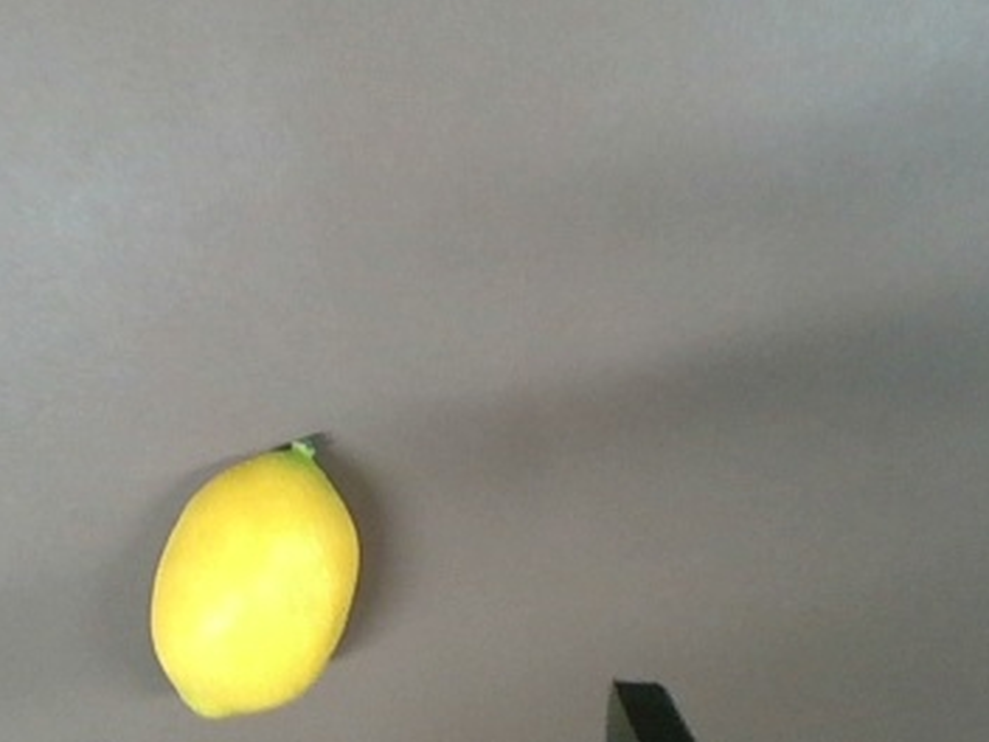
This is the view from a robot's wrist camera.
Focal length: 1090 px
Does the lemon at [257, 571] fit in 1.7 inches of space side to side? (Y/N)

N.

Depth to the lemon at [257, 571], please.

12.8 inches.

